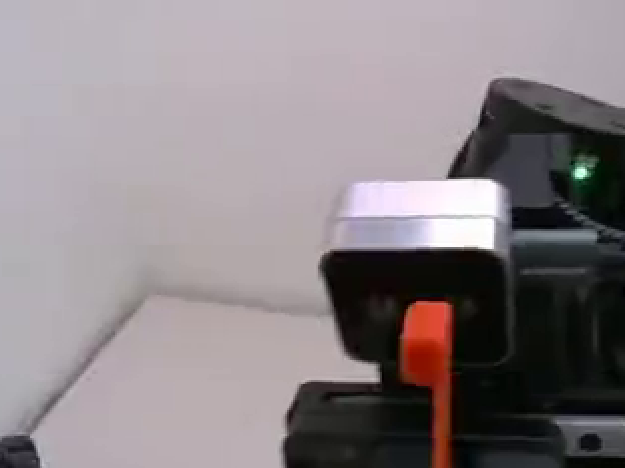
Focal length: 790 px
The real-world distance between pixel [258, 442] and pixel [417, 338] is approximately 68.8 centimetres.
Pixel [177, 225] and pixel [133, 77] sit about 19.9 centimetres from each other.
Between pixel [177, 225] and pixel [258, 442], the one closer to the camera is pixel [258, 442].
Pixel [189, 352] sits 97.1 centimetres from the camera.
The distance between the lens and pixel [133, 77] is 98.3 centimetres.
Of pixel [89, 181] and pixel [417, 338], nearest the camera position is pixel [417, 338].
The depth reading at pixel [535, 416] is 19.8 centimetres.
